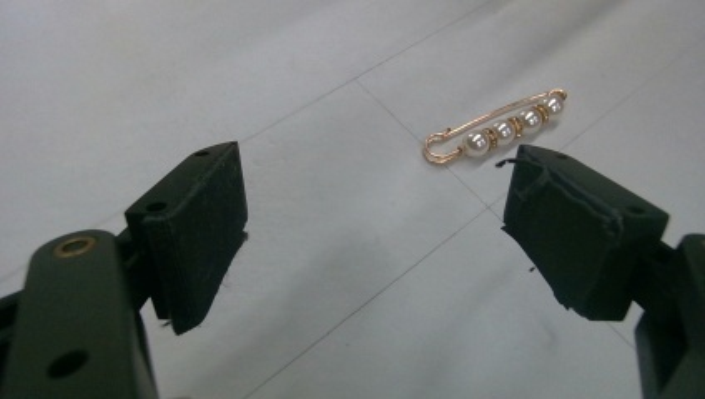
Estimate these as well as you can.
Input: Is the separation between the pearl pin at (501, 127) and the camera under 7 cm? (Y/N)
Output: N
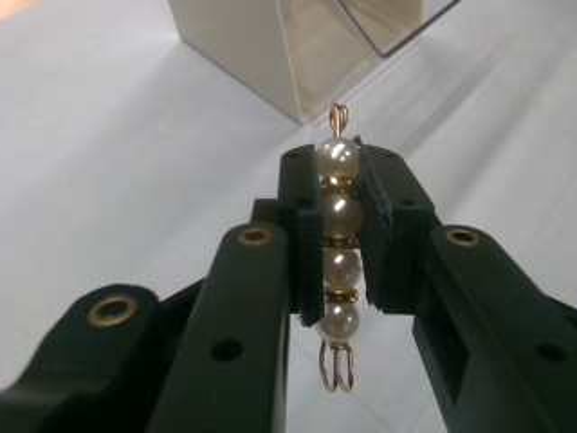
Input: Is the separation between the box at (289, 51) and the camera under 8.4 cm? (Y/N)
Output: N
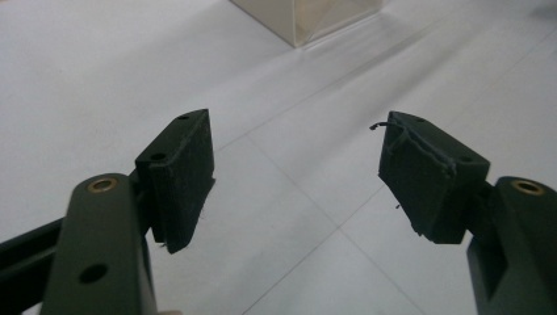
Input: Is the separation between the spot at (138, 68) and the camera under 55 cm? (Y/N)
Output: Y
